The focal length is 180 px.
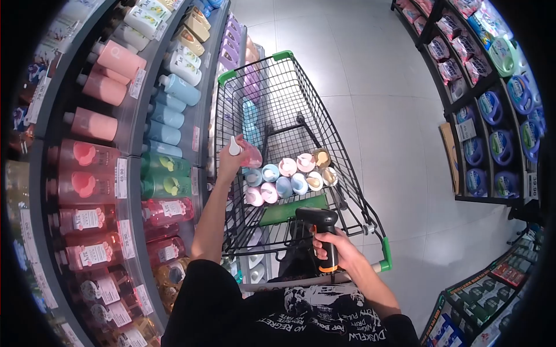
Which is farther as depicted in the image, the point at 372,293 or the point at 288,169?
the point at 288,169

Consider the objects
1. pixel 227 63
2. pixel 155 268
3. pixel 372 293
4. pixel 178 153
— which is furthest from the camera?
pixel 227 63

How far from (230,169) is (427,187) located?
4.831ft

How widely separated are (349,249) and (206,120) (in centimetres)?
69.0

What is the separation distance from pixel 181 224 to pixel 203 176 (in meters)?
0.238

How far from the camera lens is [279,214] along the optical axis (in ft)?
2.232

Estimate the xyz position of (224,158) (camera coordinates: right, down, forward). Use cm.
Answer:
(-15.0, -4.8, 47.6)

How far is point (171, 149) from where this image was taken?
0.613 m

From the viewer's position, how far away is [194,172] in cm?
61.6

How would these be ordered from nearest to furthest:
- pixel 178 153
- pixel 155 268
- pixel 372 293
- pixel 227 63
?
pixel 372 293 → pixel 155 268 → pixel 178 153 → pixel 227 63

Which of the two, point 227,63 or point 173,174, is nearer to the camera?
point 173,174

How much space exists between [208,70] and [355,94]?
3.688ft

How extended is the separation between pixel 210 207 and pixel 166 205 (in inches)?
9.11

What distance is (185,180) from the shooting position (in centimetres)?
60.2

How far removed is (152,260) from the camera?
0.471 m

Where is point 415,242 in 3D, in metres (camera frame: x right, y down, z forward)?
(1.098, 0.533, 1.039)

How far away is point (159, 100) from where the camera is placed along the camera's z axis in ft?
1.747

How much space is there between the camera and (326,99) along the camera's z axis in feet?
4.496

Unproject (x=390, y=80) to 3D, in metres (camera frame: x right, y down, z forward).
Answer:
(0.968, -0.827, 1.144)

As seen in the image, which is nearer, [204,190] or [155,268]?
[155,268]

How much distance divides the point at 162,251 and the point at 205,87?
700 millimetres

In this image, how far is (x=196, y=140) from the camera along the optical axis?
634mm

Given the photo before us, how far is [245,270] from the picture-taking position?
3.065ft
